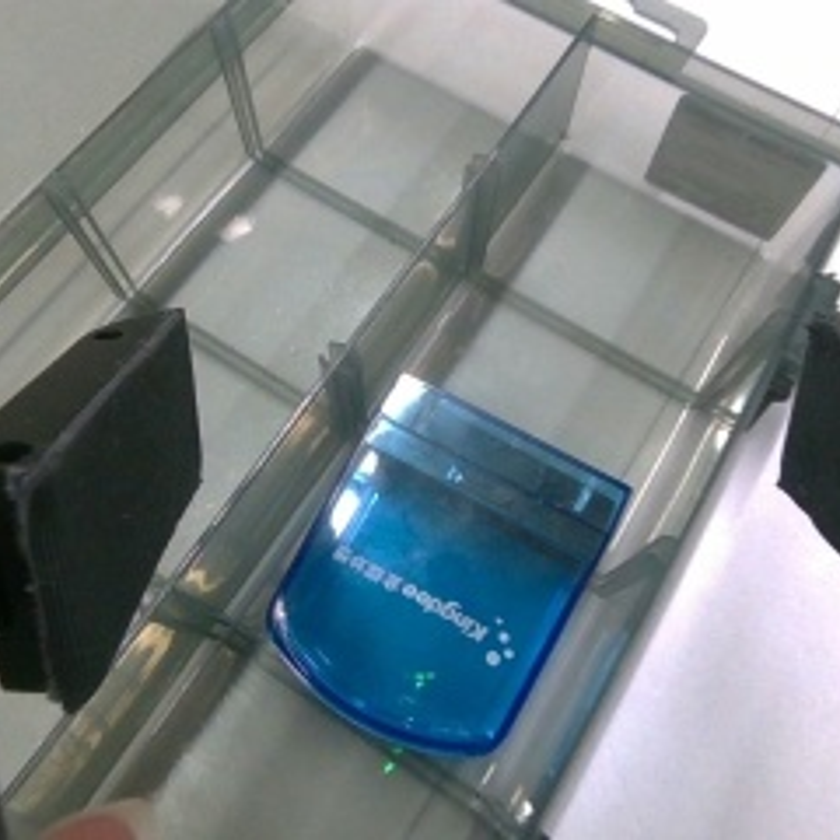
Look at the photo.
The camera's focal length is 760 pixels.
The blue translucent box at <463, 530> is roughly 0.049 m across.
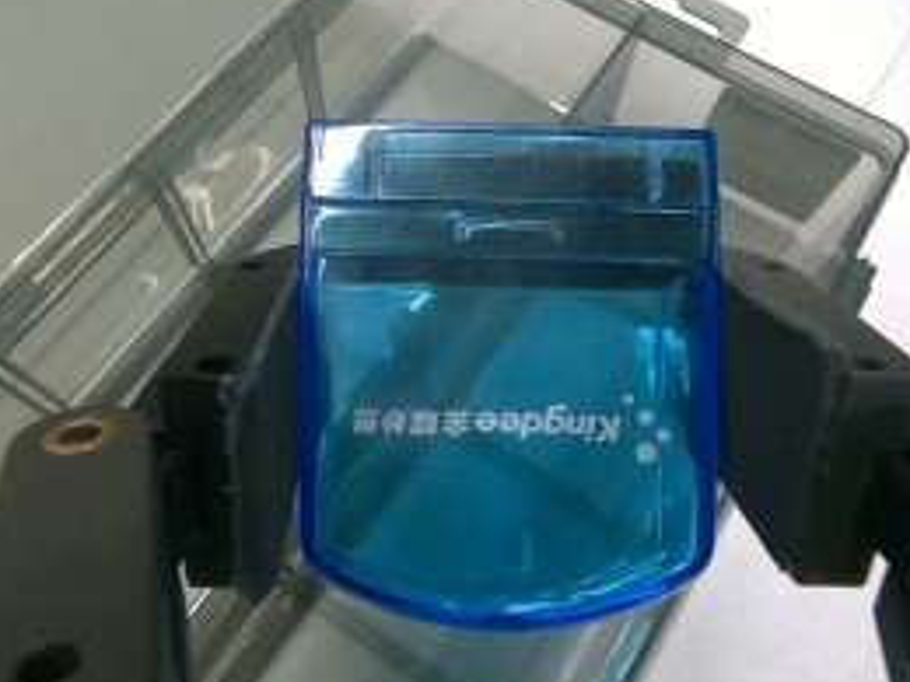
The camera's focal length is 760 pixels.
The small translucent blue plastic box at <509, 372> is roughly 0.053 m across.
